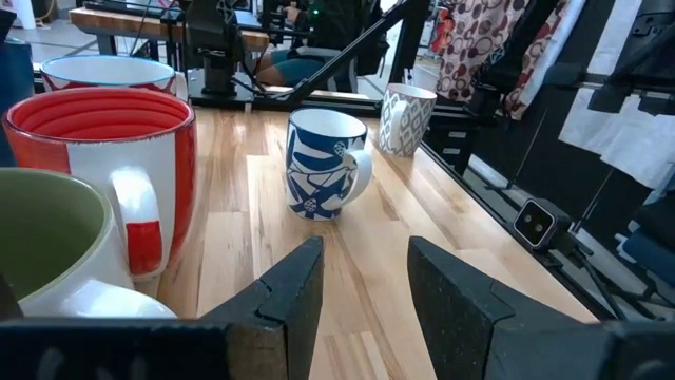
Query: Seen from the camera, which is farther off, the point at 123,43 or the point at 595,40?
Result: point at 595,40
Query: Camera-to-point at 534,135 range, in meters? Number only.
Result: 2.23
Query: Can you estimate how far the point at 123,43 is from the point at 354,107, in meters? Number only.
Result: 1.33
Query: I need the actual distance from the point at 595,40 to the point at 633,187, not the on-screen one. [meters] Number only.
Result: 0.81
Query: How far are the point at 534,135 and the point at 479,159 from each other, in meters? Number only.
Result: 0.55
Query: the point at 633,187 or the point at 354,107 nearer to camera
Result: point at 354,107
